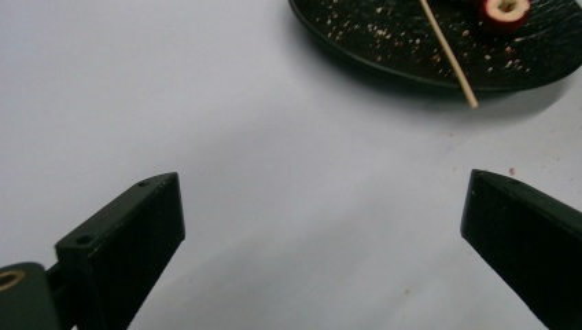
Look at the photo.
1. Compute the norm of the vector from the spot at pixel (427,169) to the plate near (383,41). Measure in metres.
Estimated: 0.097 m.
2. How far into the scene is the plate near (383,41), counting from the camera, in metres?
The plate near (383,41) sits about 0.201 m away.
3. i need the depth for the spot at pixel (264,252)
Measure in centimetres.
Approximately 13.0 cm.
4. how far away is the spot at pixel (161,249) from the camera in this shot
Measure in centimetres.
It's roughly 7.9 cm from the lens.
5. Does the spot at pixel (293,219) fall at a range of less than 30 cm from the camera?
Yes.
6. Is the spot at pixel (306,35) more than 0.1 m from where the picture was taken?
Yes.
